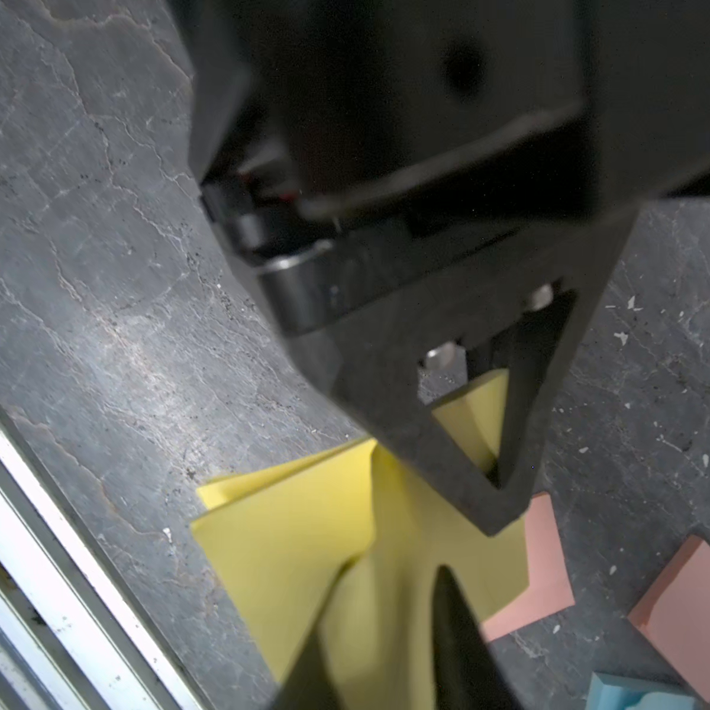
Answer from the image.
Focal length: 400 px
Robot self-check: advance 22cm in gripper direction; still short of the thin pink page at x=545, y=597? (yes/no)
No

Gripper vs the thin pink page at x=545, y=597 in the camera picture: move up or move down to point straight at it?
down

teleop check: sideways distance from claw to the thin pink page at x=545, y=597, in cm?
right 9.9

